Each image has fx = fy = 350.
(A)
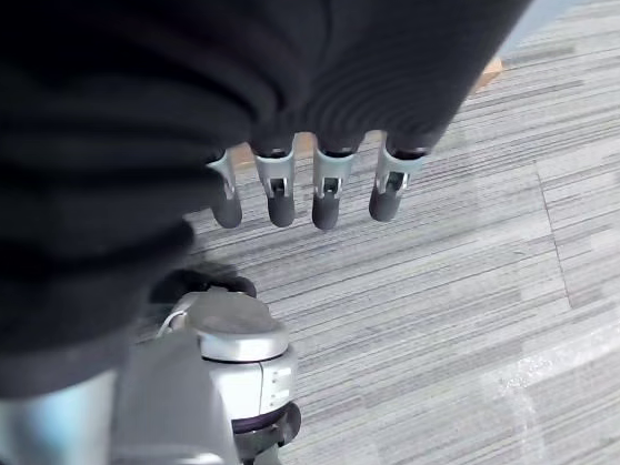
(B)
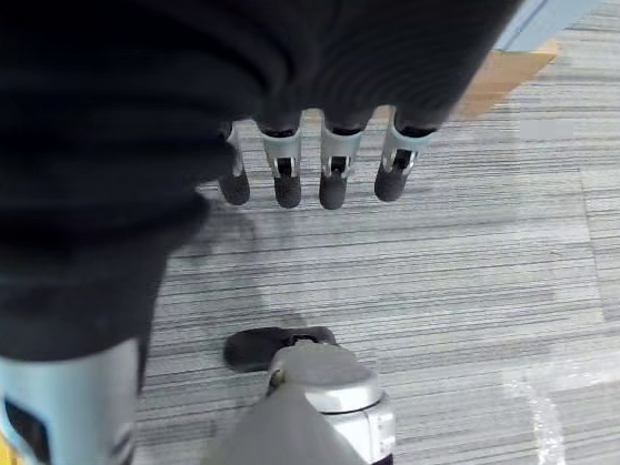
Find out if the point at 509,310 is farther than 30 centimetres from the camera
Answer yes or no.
Yes.
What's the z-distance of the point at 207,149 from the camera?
Roughly 6.3 centimetres.
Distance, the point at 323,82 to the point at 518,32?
Roughly 52.9 centimetres.
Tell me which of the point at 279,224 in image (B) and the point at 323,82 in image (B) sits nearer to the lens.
The point at 323,82 in image (B).
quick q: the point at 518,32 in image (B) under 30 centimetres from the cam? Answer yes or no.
No.
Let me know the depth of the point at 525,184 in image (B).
Roughly 70.1 centimetres.
